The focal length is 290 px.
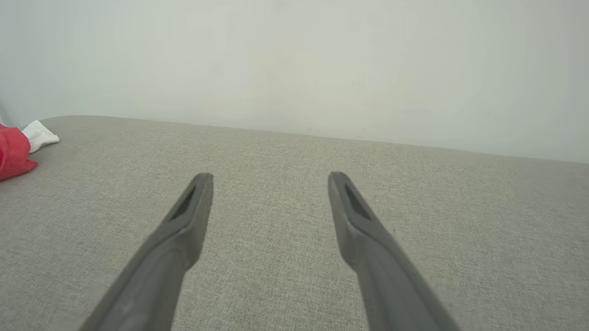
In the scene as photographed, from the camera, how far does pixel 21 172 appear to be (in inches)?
12.35

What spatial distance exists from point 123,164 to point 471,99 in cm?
53.0

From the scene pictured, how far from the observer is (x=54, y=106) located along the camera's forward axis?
735mm

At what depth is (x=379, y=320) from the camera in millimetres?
66

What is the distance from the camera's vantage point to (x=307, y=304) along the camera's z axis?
198 mm

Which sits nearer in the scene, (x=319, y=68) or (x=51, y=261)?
(x=51, y=261)

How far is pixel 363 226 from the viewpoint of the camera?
0.08 metres

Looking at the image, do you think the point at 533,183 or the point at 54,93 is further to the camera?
the point at 54,93

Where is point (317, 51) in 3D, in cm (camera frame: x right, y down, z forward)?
(4.1, -19.9, 50.0)

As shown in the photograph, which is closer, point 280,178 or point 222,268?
point 222,268

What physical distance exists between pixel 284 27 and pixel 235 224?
375mm

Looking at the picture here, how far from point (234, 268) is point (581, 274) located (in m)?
0.26

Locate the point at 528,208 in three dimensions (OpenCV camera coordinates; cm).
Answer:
(21.7, 4.0, 27.8)

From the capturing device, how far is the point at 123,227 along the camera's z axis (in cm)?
25.1

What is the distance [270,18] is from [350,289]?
0.45m

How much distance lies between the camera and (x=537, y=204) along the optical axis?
0.929 ft

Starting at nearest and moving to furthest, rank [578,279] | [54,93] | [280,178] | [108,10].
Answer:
1. [578,279]
2. [280,178]
3. [108,10]
4. [54,93]

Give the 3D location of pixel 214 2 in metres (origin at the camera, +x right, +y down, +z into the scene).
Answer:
(-0.142, -0.291, 0.492)

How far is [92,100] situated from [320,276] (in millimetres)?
748

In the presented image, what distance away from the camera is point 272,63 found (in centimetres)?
52.9

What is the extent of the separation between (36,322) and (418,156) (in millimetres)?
389

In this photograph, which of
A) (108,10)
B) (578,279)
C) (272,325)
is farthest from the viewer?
(108,10)

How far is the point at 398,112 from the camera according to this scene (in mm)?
526
